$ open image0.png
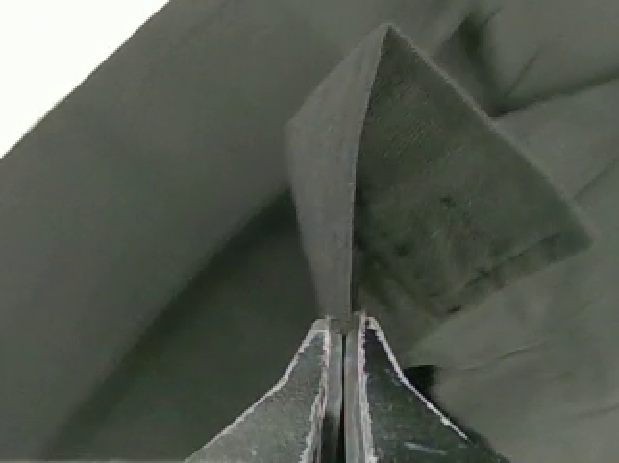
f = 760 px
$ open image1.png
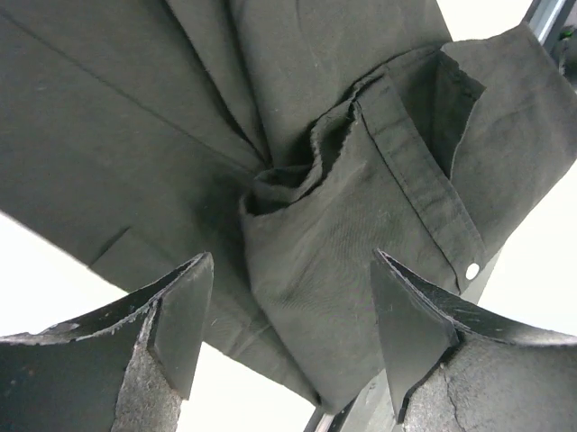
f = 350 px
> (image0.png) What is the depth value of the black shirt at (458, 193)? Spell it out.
Nineteen centimetres.
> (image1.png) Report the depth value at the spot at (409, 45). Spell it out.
Twenty-three centimetres.
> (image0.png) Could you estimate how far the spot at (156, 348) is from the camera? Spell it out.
Twenty-nine centimetres.
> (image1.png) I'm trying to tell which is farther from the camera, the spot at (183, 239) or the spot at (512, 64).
The spot at (512, 64).
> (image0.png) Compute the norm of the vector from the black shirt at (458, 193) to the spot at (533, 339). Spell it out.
Fifteen centimetres.
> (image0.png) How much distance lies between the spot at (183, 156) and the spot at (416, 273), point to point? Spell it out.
Thirteen centimetres.
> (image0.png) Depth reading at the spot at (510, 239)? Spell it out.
Nineteen centimetres.
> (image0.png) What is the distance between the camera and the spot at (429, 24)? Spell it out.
Thirty-one centimetres.
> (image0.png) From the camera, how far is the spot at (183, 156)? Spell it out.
Thirty centimetres.
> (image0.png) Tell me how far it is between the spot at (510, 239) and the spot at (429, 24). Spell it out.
Fifteen centimetres.
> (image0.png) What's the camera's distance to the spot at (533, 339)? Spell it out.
Thirty-one centimetres.
